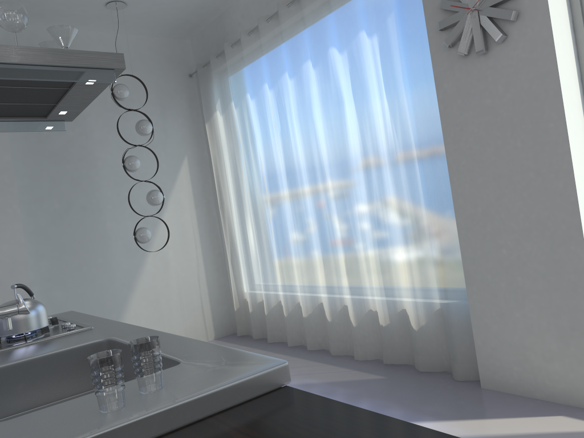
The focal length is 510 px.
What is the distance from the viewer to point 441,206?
3346 mm

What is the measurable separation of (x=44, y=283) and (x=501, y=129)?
4193mm

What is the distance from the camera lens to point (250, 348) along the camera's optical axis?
5.13m

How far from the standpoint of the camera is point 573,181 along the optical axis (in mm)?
2625

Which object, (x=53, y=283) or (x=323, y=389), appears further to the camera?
(x=53, y=283)

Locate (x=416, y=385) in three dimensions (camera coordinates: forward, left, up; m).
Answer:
(3.43, -0.84, -1.13)

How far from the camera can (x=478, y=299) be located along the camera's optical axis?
3157 millimetres

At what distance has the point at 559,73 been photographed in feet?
8.59

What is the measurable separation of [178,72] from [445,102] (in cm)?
364

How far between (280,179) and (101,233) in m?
1.95

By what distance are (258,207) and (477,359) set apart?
264 cm

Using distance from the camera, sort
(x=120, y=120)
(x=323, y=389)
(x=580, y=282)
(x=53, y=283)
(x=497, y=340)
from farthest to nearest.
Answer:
(x=120, y=120), (x=53, y=283), (x=323, y=389), (x=497, y=340), (x=580, y=282)

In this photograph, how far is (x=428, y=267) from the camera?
357cm

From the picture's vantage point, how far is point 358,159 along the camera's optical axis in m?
3.92

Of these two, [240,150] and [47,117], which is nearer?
[47,117]

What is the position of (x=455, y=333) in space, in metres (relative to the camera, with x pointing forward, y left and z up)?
(3.36, -1.09, -0.76)

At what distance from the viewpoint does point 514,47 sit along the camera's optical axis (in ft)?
9.13

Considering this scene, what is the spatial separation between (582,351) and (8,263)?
3932 millimetres

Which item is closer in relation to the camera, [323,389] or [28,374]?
[28,374]

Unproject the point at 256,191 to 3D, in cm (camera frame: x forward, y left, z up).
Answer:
(512, 36, 28)

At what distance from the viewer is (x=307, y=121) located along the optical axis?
4374 mm

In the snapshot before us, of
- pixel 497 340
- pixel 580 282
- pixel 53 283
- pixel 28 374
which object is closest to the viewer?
pixel 28 374

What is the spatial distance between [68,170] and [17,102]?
2.62 meters
